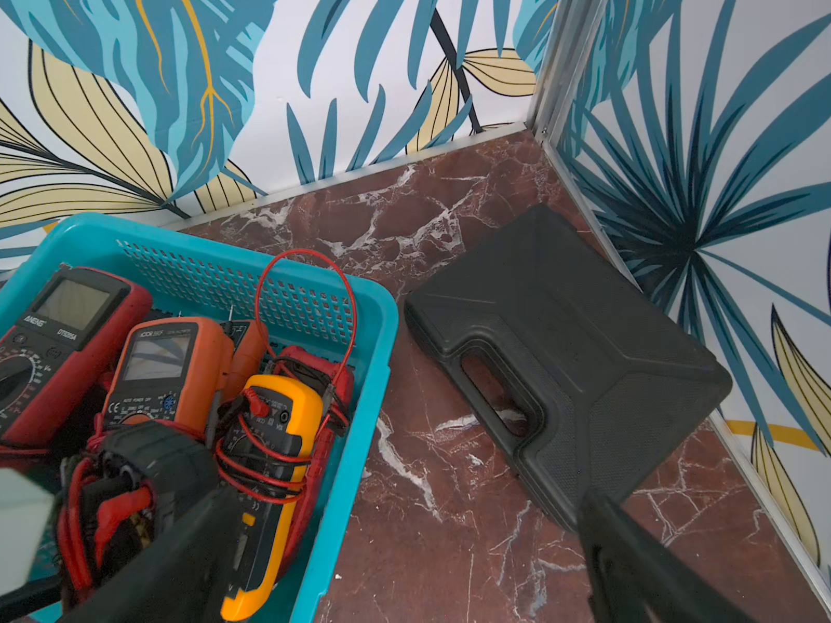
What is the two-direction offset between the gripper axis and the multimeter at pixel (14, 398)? Left 29 centimeters; down 9 centimeters.
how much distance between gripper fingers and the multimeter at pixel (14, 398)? 34 centimeters.
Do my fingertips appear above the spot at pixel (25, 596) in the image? Yes.
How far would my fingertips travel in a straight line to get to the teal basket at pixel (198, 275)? 34 centimeters.
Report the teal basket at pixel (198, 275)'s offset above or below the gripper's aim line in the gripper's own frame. Down 4 centimeters.
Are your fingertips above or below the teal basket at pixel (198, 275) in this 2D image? Below.
